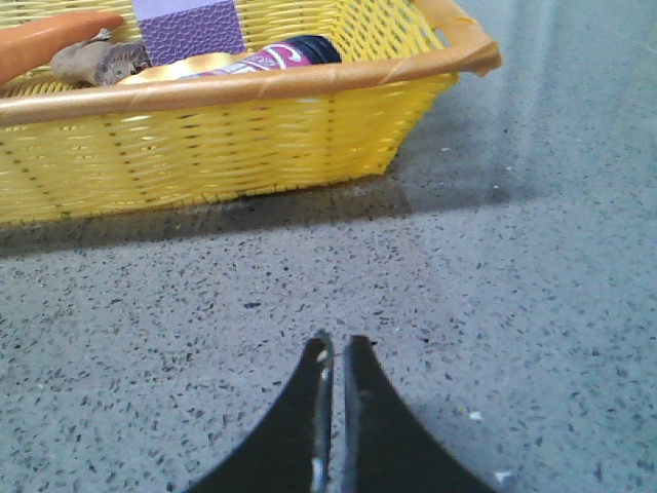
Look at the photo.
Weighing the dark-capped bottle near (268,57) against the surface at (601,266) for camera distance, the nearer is the surface at (601,266).
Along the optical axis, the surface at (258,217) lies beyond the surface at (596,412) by 9.2 centimeters.
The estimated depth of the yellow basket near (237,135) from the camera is 19.4 centimeters.
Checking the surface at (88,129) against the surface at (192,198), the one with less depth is the surface at (88,129).
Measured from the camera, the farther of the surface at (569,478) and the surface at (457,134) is the surface at (457,134).
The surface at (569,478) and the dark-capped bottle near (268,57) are 20.7 centimeters apart.
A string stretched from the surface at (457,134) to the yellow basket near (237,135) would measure 14.7 centimeters.
